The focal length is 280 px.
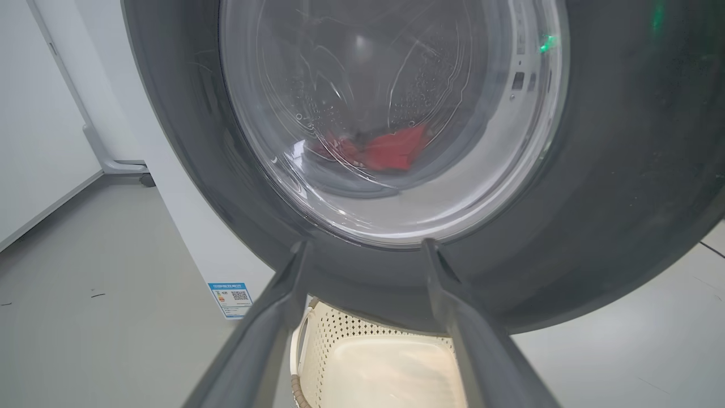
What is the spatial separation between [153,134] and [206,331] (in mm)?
328

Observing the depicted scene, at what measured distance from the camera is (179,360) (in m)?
0.423

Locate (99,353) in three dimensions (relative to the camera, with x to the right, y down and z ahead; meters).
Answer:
(-0.406, 0.209, 0.402)

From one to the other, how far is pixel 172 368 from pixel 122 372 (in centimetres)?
7.0

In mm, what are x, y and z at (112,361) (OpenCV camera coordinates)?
(-380, 220, 399)

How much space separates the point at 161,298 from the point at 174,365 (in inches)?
5.18

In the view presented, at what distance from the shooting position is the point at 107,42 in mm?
267

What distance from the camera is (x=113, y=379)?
0.383m

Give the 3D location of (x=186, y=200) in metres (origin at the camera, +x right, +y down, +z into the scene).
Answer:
(-0.253, -0.024, 0.391)

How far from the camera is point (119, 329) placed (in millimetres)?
435

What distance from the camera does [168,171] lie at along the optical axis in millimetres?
360

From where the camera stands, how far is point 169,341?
438 mm

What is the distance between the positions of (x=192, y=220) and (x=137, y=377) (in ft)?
0.811

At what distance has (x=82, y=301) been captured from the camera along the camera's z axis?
455 millimetres

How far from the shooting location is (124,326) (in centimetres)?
44.1

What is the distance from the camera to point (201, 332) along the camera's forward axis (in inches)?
18.14
